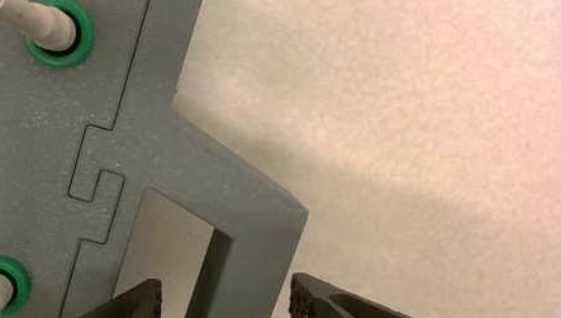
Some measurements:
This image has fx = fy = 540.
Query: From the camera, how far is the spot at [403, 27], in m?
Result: 0.211m
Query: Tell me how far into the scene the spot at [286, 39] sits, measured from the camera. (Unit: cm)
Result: 20.3cm
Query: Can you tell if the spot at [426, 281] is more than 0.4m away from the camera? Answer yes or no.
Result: no
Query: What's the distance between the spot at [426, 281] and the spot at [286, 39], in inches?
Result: 4.5in
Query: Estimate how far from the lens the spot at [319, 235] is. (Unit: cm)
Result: 21.7cm
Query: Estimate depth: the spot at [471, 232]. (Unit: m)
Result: 0.229m
